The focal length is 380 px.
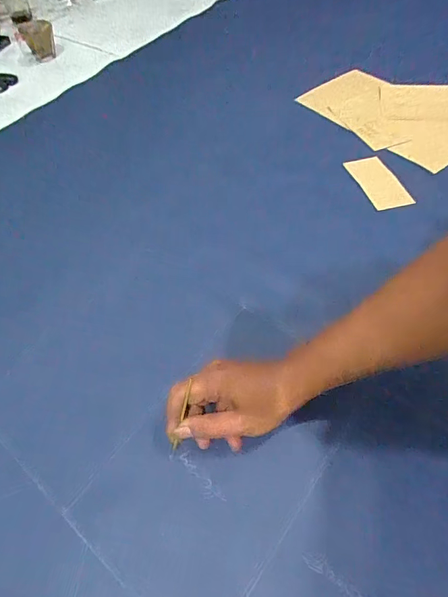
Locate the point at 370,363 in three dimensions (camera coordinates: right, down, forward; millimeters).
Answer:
(127, 58, 350)

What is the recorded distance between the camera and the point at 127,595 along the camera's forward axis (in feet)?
1.047

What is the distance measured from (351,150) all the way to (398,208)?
0.144m

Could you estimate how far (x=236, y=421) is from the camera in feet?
1.143

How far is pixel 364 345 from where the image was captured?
0.349 meters

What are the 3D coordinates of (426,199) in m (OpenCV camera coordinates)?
(0.296, -0.147, 0.595)

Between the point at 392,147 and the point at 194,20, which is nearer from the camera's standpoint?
the point at 392,147

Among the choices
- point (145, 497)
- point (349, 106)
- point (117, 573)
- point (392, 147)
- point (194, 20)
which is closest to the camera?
point (117, 573)

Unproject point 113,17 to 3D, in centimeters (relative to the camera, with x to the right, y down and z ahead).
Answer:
(-34.5, -87.3, 114.1)

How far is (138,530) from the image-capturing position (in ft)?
1.142

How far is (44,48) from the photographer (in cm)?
85.9

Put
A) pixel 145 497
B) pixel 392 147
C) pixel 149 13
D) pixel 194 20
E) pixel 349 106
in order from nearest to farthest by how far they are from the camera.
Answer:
1. pixel 145 497
2. pixel 392 147
3. pixel 349 106
4. pixel 194 20
5. pixel 149 13

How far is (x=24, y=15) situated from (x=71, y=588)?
1.287 metres

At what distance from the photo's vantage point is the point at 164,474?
14.82 inches

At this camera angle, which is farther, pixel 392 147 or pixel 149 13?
pixel 149 13

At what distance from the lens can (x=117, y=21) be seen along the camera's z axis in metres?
1.149

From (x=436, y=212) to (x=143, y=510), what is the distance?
0.551 metres

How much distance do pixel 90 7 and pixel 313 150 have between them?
93.7 centimetres

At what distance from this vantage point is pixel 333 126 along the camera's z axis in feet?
2.333

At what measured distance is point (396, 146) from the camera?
2.207ft

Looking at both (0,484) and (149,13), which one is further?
(149,13)

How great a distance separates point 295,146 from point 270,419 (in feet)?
1.715

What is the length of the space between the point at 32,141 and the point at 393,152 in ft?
2.348
